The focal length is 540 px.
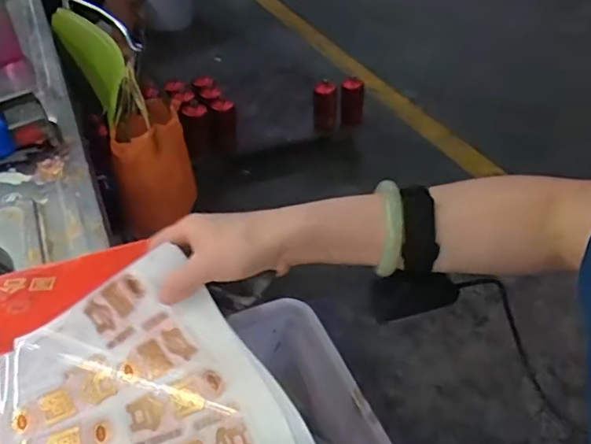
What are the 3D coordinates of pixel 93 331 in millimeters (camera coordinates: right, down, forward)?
(-186, 101, 496)

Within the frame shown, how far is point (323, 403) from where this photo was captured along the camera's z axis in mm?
1066

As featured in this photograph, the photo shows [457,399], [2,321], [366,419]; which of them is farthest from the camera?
[457,399]

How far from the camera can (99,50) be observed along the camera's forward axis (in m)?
1.071

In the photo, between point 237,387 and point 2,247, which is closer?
point 237,387

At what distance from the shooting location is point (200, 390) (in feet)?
1.491

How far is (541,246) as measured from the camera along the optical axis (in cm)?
40.1

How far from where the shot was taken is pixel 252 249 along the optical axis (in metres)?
0.406

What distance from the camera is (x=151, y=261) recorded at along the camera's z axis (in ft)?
1.417

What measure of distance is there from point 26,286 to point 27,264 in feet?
0.161

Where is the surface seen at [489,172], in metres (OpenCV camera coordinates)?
(0.748, -0.193, 2.070)

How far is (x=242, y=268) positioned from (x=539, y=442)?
3.091 feet

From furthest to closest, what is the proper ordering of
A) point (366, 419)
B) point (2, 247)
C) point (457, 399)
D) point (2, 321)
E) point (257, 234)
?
1. point (457, 399)
2. point (366, 419)
3. point (2, 247)
4. point (2, 321)
5. point (257, 234)

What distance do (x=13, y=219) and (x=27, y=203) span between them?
0.034m

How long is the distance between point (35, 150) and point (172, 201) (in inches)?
10.84

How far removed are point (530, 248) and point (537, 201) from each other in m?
0.035

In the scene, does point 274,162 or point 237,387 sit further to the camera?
point 274,162

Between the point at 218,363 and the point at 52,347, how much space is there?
164 millimetres

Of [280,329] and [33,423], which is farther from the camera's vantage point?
[280,329]

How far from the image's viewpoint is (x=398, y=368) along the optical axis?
120.8 cm

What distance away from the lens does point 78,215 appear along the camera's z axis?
26.40 inches

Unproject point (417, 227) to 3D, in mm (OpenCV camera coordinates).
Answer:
(94, 5, 411)

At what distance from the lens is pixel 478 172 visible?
7.099ft
